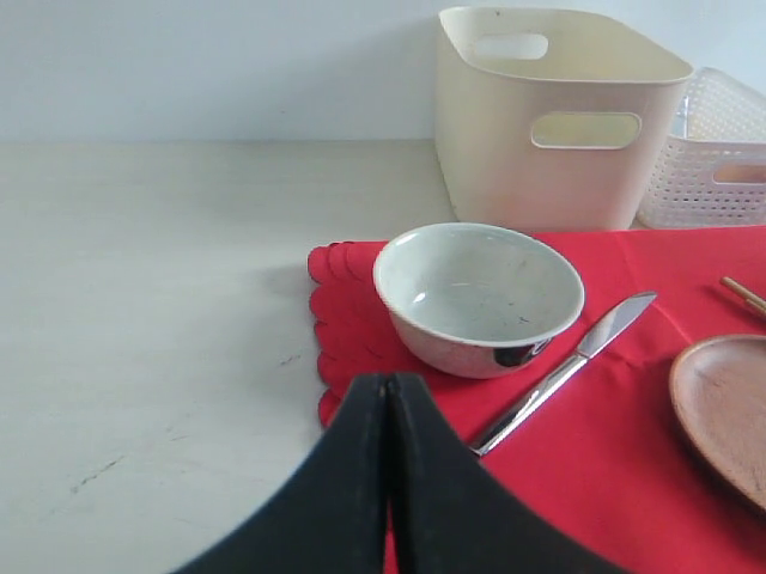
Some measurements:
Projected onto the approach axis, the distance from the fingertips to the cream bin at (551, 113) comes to 12.4 inches.
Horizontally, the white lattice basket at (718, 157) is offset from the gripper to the right.
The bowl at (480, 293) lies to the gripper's right.
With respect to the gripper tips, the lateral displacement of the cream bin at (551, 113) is 4.5 inches right.
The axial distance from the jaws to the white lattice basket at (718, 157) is 14.3 inches.
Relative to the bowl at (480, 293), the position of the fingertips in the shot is lower.
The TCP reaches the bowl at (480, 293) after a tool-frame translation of 2.6 inches right, 3.6 inches down and 10.6 inches forward.
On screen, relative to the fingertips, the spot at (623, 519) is lower.
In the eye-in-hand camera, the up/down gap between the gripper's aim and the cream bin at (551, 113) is 1.0 inches up.
